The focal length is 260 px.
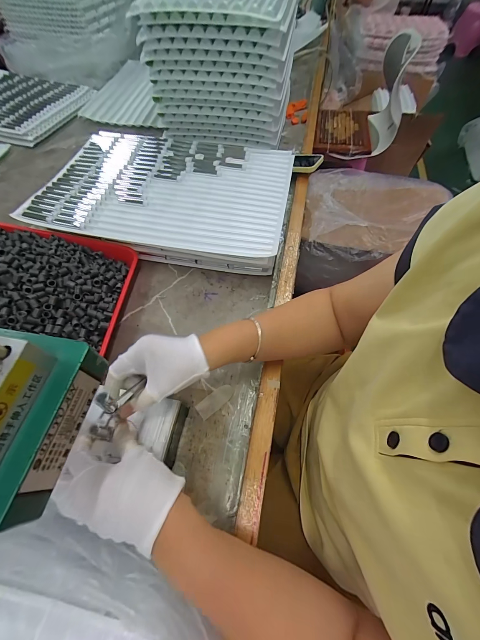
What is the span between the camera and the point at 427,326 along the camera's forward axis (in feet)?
0.669

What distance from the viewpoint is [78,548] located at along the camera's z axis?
0.276 meters

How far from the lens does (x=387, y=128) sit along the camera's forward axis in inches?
44.23

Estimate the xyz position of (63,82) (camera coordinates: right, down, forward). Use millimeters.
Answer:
(-610, -821, 874)

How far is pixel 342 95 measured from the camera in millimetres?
1483

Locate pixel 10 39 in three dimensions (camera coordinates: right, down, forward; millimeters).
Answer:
(-800, -978, 874)

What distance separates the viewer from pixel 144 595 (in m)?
0.257

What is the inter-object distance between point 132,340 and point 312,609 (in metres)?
0.394

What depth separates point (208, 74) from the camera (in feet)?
1.859

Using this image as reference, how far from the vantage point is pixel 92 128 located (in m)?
0.778

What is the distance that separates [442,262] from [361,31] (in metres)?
2.221

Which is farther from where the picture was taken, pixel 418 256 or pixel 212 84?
pixel 212 84

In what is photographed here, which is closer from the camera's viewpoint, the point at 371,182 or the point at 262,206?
the point at 262,206

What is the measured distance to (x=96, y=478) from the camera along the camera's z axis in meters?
0.251

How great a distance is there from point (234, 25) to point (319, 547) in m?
0.901

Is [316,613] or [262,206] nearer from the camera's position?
[316,613]

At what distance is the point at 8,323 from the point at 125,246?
22.3 cm

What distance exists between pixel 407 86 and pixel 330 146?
80.1 cm

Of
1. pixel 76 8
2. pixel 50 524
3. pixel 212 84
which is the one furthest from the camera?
pixel 76 8

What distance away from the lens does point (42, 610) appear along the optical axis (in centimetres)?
25.9

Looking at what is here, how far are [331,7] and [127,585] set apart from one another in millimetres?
2134

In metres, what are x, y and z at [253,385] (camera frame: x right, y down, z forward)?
(0.020, 0.101, 0.414)

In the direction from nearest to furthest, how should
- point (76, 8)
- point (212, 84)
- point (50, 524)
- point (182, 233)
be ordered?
point (50, 524), point (182, 233), point (212, 84), point (76, 8)
